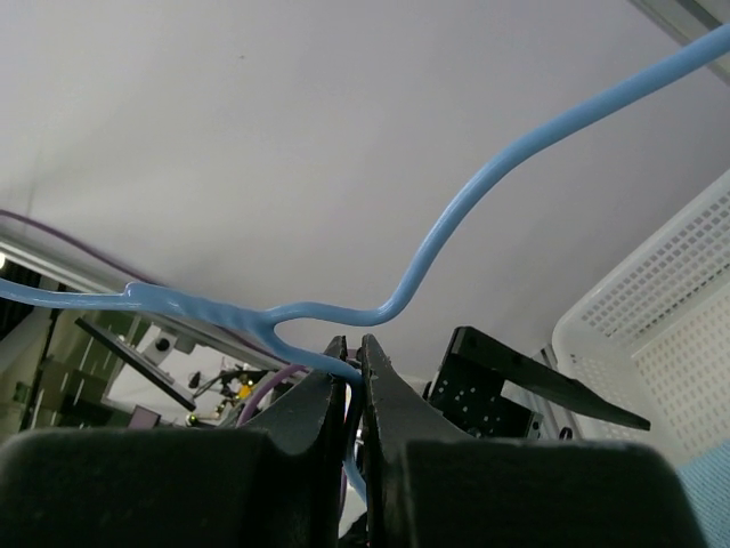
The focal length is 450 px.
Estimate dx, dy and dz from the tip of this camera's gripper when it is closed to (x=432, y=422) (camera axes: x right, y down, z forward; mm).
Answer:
(15, 5, -72)

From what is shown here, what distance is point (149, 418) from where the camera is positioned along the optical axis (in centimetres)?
338.6

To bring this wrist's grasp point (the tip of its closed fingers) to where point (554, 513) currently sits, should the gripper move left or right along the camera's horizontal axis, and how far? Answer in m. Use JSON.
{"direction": "right", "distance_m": 0.016}

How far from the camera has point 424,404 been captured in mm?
87

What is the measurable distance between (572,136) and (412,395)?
0.574m

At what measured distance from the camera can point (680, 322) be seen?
576 mm

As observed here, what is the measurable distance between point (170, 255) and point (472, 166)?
48.5cm

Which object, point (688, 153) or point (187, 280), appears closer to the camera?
point (688, 153)

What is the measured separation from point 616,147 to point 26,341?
511.0cm

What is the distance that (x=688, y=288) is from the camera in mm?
561

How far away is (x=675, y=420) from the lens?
0.527 metres

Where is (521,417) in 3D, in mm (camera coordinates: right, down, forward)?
(116, 103, 330)

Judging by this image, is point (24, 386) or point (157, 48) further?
point (24, 386)

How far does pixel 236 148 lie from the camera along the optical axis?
60.8cm

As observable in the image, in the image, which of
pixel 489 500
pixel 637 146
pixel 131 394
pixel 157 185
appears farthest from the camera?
pixel 131 394

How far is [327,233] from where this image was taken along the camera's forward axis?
674mm

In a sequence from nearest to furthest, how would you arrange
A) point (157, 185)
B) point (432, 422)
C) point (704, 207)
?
point (432, 422) < point (704, 207) < point (157, 185)

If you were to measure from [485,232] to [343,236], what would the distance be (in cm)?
20.9

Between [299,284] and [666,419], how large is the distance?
21.18 inches

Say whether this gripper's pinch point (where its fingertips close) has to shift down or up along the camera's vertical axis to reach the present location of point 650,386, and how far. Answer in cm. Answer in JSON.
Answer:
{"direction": "down", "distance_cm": 12.1}

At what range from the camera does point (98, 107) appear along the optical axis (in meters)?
0.585

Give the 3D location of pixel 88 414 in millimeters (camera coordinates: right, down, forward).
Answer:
(-2771, 1373, 4431)

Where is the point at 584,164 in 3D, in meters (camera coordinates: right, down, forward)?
(0.289, -0.149, 0.585)

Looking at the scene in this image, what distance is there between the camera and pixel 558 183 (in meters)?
0.602

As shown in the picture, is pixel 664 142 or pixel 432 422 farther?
pixel 664 142

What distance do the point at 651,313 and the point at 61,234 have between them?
0.881 meters

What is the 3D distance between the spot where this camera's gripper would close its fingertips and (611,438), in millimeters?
463
